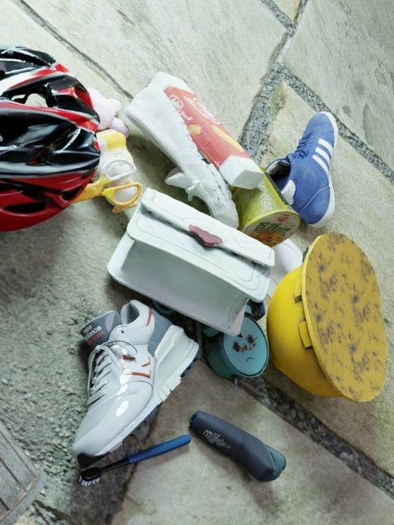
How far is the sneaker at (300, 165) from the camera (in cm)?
122.2
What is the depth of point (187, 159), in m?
1.00
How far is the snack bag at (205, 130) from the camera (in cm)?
106.7
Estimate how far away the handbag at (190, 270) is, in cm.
92.4
